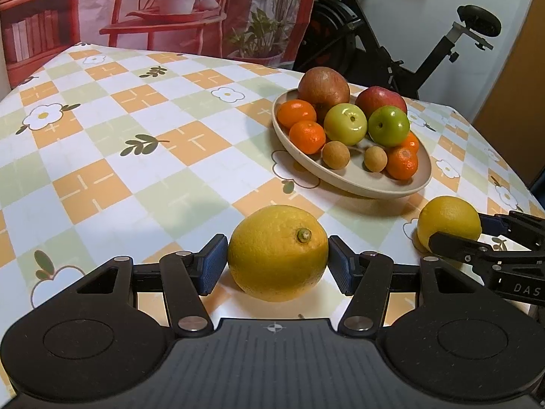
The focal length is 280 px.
Operator: Making a collage where they overlap and the real depth order is kept, which of the exercise bike @ [338, 19] or the brown fruit @ [321, 87] goes behind?
Robot: The exercise bike.
Operator: Using a depth slice that isolates whichever of the brown fruit @ [321, 87] and the lemon @ [277, 253] is nearer, would the slice exclude the lemon @ [277, 253]?
Robot: No.
